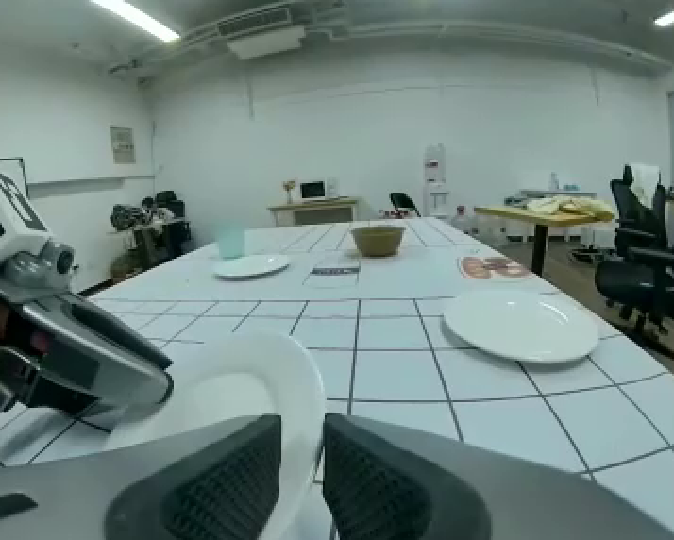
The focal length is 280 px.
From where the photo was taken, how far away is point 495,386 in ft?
0.636

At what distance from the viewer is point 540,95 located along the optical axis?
3.181 metres

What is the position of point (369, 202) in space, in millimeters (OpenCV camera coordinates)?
(444, -914, 3860)

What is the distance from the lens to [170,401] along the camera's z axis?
5.94 inches

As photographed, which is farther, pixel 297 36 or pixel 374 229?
pixel 297 36

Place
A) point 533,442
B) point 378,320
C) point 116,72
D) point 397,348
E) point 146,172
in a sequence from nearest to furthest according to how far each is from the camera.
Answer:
point 533,442
point 397,348
point 378,320
point 116,72
point 146,172

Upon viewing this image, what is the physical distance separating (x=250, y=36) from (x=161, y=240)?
294.5cm

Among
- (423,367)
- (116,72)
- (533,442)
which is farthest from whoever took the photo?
(116,72)

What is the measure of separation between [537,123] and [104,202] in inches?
235.23

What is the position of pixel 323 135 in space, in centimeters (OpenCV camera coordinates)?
(-15.5, -184.3, 369.4)

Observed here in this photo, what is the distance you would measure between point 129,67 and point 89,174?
161.1 centimetres

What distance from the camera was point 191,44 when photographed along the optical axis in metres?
2.871

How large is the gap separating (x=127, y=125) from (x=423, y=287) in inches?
192.70

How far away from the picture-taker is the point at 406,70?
131.53 inches

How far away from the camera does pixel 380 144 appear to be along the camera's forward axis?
364.1cm

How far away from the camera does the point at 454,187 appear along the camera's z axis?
143.78 inches

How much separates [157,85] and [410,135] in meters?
4.073

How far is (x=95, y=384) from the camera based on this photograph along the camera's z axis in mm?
126

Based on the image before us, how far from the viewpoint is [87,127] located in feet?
8.718

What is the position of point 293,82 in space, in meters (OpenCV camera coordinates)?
(-0.552, -2.620, 3.536)

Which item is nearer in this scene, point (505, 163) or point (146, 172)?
point (505, 163)

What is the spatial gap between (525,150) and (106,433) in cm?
457.4

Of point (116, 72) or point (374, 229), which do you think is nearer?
point (374, 229)
